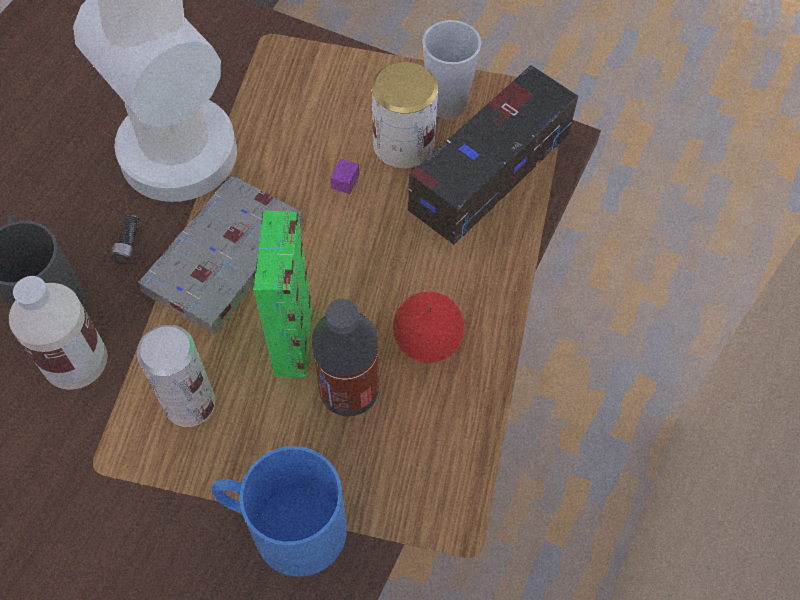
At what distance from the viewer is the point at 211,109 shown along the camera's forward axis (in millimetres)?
1176

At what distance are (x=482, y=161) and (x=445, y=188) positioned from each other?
0.056 metres

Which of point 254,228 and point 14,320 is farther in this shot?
point 254,228

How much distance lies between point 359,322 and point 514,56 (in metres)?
1.401

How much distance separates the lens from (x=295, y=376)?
1044 millimetres

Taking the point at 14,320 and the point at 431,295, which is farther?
the point at 431,295

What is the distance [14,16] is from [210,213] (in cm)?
43.7

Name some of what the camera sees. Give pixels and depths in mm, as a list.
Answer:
- bolt (125, 241): 1107 mm
- bottle (57, 333): 947 mm

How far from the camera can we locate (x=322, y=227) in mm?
1138

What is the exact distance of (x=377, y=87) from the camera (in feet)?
3.600

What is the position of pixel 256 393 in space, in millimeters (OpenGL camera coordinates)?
(-151, -98, -1037)

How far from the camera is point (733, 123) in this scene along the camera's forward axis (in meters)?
2.080

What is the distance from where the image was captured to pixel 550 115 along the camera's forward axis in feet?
3.701

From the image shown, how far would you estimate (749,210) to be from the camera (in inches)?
77.69

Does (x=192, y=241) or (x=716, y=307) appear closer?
(x=192, y=241)

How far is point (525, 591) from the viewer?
1.608 m

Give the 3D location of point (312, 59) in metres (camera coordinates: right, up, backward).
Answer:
(-0.112, 0.307, -1.262)

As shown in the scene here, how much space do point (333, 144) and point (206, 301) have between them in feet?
0.869
